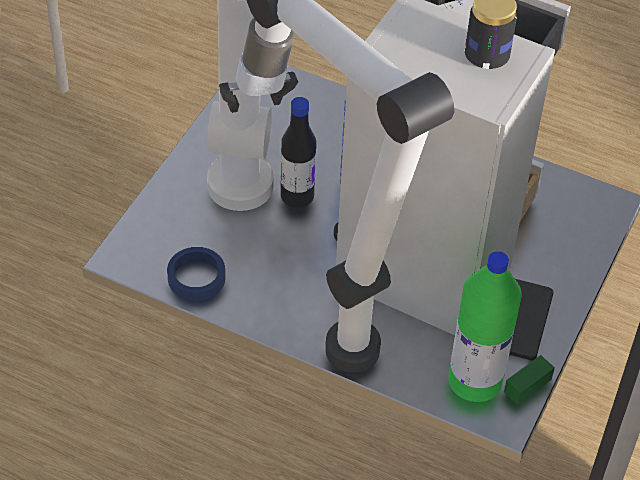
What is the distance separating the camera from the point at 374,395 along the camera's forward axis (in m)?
2.476

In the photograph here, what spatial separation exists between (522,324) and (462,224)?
0.973 ft

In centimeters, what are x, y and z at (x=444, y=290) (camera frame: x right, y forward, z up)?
(20.0, 247.1, -8.1)

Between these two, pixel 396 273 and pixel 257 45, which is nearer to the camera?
pixel 257 45

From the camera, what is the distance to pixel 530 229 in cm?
269.3

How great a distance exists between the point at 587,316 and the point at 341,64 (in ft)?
2.503

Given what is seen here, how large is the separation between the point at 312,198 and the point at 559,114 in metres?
1.624

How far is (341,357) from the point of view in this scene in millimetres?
2466

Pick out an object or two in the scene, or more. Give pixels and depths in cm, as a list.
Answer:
- phone [530, 319]: 255.8 cm
- bottle [484, 330]: 231.2 cm

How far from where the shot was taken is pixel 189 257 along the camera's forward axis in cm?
261.6

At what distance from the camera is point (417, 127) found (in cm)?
194.6

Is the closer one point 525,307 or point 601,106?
point 525,307

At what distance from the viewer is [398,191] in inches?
82.80

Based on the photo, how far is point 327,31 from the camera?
81.99 inches

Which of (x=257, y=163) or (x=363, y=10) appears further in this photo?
(x=363, y=10)

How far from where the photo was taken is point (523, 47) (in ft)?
7.369

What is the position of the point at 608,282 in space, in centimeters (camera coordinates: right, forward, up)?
(71.4, 381.1, -10.5)

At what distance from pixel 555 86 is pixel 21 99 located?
145.7 cm
